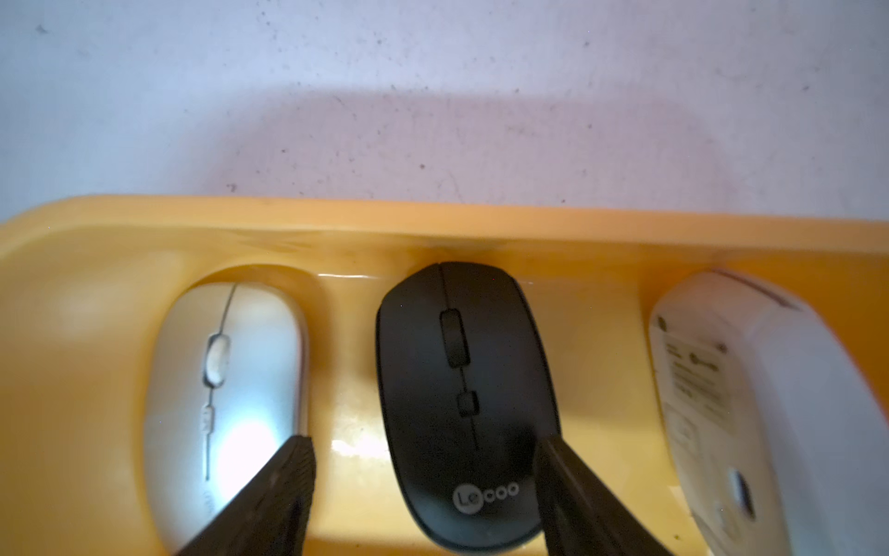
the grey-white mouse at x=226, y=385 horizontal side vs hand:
left
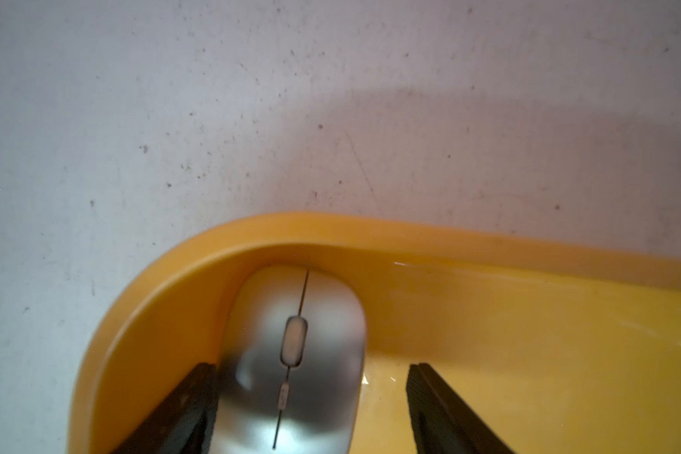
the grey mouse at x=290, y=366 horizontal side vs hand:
left
